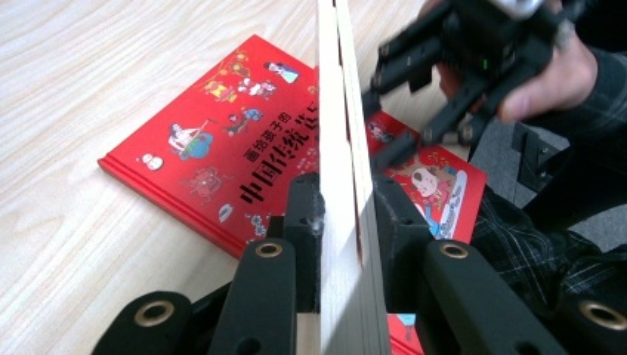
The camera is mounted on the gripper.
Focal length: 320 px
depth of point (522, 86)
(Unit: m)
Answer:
0.189 metres
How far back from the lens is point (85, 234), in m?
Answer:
0.189 metres
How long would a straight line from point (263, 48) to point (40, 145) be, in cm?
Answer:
18.3 centimetres
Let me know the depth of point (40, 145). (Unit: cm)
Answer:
20.8 centimetres
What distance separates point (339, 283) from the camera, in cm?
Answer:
7.9 centimetres
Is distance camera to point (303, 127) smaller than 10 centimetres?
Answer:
No
